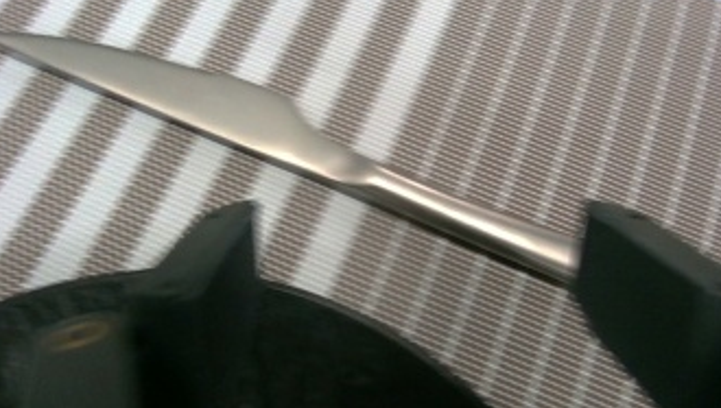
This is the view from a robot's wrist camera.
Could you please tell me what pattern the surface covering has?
It has stripes in white and greyish brown.
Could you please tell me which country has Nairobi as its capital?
Kenya
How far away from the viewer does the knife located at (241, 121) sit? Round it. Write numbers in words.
six inches
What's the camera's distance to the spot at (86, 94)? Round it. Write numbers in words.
six inches
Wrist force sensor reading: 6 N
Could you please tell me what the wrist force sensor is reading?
The wrist force sensor is reading 6 N.
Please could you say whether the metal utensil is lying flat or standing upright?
Lying flat
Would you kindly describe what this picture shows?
A silver knife lies on a striped mat beside a dark, round-edged object, with dark gripper fingers at the sides.
